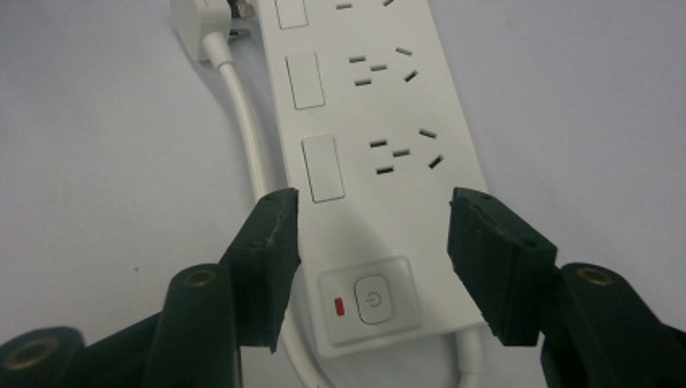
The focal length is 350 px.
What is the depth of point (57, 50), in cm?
18.8
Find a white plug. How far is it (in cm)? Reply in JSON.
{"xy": [207, 21], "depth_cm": 16.1}
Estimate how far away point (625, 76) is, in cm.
19.6
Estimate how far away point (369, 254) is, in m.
0.144
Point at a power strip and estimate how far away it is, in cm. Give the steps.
Pixel: (379, 156)
Opposite edges: (289, 179), (472, 148)
Size in the image = √((472 − 289)² + (179 − 148)²) = 186 px
True size ≈ 8.3 cm
Distance = focal length × true size / size in the image = 350 × 8.3 / 186 = 15.6 cm
